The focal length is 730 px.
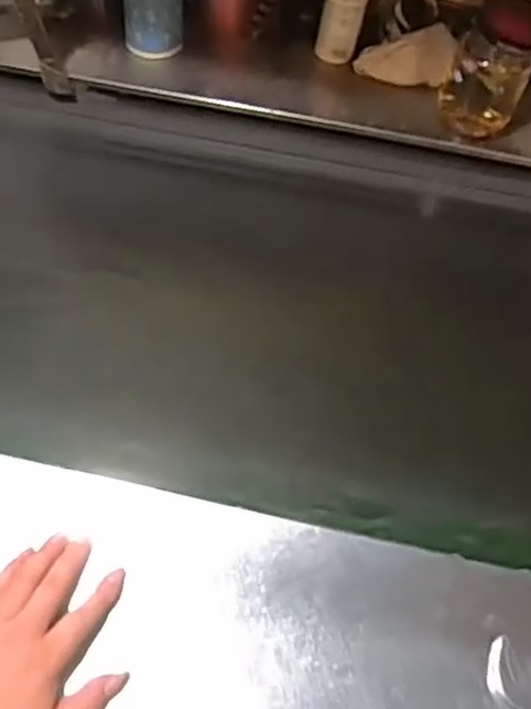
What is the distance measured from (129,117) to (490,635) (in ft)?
2.186

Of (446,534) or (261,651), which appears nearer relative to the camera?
(261,651)

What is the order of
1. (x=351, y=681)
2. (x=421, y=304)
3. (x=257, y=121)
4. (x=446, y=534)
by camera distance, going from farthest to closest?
(x=257, y=121), (x=421, y=304), (x=446, y=534), (x=351, y=681)

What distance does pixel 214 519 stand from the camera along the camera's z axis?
587 mm

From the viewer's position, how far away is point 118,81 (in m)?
0.861

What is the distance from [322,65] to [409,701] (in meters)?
0.706

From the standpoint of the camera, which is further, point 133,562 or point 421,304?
point 421,304

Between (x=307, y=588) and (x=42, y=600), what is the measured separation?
19.3 cm

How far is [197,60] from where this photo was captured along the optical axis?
2.910 feet

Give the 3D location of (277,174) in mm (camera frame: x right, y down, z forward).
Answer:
(13, -214, 863)

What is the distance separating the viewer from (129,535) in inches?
22.82

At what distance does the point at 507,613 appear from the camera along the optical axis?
56.1cm

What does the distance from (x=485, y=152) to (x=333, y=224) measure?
7.57 inches

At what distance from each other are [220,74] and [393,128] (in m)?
0.221

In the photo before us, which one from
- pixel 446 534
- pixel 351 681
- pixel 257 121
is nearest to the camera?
pixel 351 681

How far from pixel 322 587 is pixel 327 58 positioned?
0.640 m

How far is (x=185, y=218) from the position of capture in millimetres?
865

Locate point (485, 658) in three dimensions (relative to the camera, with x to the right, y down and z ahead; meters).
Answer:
(0.159, 0.220, 0.552)

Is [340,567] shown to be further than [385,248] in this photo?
No

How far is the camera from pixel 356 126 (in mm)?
839

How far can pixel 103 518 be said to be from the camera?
58.3 centimetres

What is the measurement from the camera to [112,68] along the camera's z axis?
866mm

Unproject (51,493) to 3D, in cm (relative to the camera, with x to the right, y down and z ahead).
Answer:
(-17.2, 11.1, 58.5)
